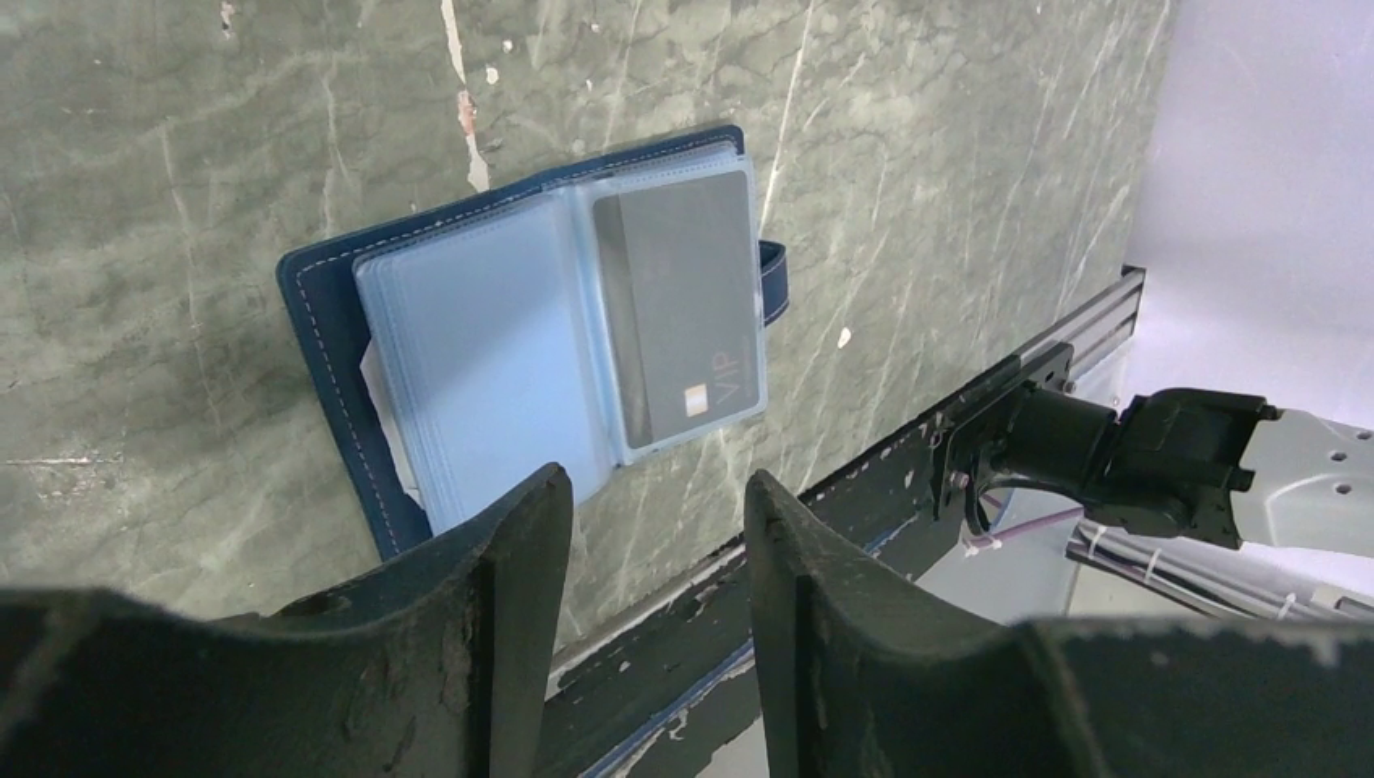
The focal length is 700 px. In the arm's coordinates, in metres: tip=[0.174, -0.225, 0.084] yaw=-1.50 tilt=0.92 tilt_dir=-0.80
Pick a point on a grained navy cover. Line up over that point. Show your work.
Grained navy cover: at (311, 268)
Going straight down, the gripper lands at: (501, 399)
Error right in the picture ~ -0.038 m
Error up in the picture ~ 0.039 m
Picture right, in the arm's axes = (cos(yaw), sin(yaw)) = (cos(-1.50), sin(-1.50)) = (0.071, -0.997)
Picture up, in the arm's axes = (-sin(yaw), cos(yaw)) = (0.997, 0.071)
Move = error right * picture right + error up * picture up = -0.038 * (0.071, -0.997) + 0.039 * (0.997, 0.071) = (0.036, 0.041) m
Goal = tip + move = (0.174, -0.225) + (0.036, 0.041) = (0.210, -0.184) m
Length of the move = sqrt(0.036**2 + 0.041**2) = 0.055 m
Already lined up (within 0.02 m)? 0.055 >= 0.02, so no
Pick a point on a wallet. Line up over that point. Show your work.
Wallet: at (556, 307)
Going straight down, the gripper lands at: (501, 399)
Error right in the picture ~ 0.021 m
Error up in the picture ~ 0.023 m
Picture right, in the arm's axes = (cos(yaw), sin(yaw)) = (cos(-1.50), sin(-1.50)) = (0.071, -0.997)
Picture up, in the arm's axes = (-sin(yaw), cos(yaw)) = (0.997, 0.071)
Move = error right * picture right + error up * picture up = 0.021 * (0.071, -0.997) + 0.023 * (0.997, 0.071) = (0.024, -0.019) m
Goal = tip + move = (0.174, -0.225) + (0.024, -0.019) = (0.198, -0.244) m
Length of the move = sqrt(0.024**2 + (-0.019)**2) = 0.031 m
Already lined up (within 0.02 m)? 0.031 >= 0.02, so no
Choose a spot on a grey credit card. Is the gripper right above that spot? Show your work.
Grey credit card: at (674, 230)
Going straight down, the gripper lands at: (501, 399)
Error right in the picture ~ 0.064 m
Error up in the picture ~ 0.041 m
Picture right, in the arm's axes = (cos(yaw), sin(yaw)) = (cos(-1.50), sin(-1.50)) = (0.071, -0.997)
Picture up, in the arm's axes = (-sin(yaw), cos(yaw)) = (0.997, 0.071)
Move = error right * picture right + error up * picture up = 0.064 * (0.071, -0.997) + 0.041 * (0.997, 0.071) = (0.045, -0.061) m
Goal = tip + move = (0.174, -0.225) + (0.045, -0.061) = (0.219, -0.286) m
Length of the move = sqrt(0.045**2 + (-0.061)**2) = 0.076 m
Lined up (within 0.02 m)? 0.076 >= 0.02, so no
